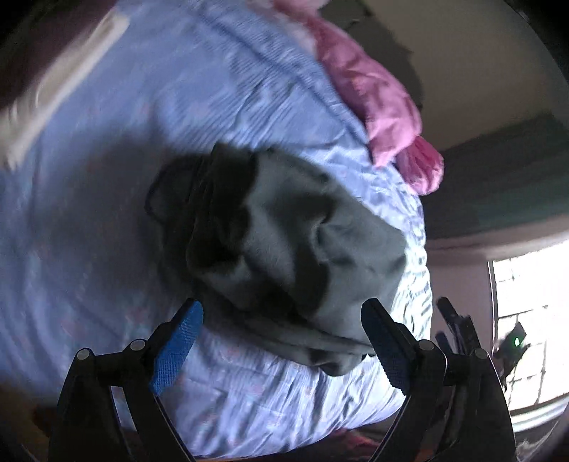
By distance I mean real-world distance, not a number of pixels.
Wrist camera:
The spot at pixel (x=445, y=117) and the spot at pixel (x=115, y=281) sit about 251.4 centimetres from each other.
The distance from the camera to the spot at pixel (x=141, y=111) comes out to 16.3 centimetres.
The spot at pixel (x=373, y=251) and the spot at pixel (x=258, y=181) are 14.3 centimetres apart.
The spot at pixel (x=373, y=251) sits 21.2 centimetres from the camera.
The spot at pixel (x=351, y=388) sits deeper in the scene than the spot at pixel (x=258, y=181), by 19.7 centimetres.
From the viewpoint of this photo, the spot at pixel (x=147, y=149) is 16.8 centimetres away.
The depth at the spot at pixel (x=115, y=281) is 13.6 centimetres.
